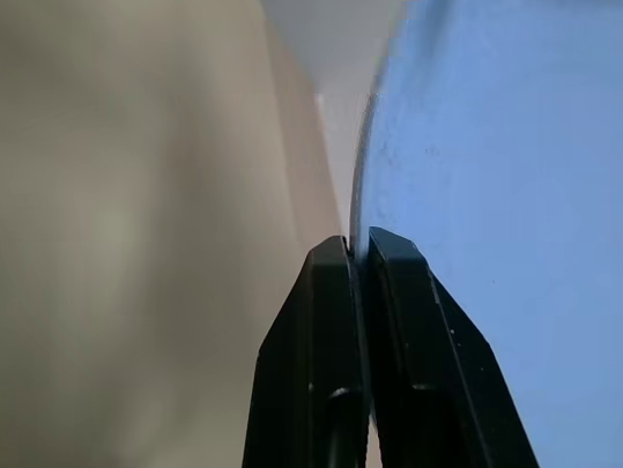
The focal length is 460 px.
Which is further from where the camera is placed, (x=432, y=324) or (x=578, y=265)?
(x=578, y=265)

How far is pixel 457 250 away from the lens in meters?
0.116

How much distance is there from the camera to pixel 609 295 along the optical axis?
0.430 feet

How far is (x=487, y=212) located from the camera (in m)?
0.122

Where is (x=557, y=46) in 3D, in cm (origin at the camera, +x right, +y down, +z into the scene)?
(7.4, -5.7, 13.6)

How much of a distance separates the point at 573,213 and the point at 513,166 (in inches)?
0.93

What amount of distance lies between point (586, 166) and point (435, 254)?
6.3 cm

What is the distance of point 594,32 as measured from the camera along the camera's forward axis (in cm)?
14.2

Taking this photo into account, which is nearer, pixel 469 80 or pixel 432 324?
pixel 432 324

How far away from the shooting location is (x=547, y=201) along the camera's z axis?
129 mm

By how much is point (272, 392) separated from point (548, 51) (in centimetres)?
12.9

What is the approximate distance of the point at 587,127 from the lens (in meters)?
0.139

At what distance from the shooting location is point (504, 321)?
0.387ft

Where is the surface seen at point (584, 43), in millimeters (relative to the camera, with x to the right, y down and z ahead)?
(85, -60, 140)

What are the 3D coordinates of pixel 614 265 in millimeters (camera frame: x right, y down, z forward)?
(89, 9, 133)

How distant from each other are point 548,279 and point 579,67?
2.68 inches

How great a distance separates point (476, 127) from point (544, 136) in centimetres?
2.5

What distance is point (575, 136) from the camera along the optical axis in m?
0.137

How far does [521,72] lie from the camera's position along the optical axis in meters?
0.130

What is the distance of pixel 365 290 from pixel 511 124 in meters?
0.078
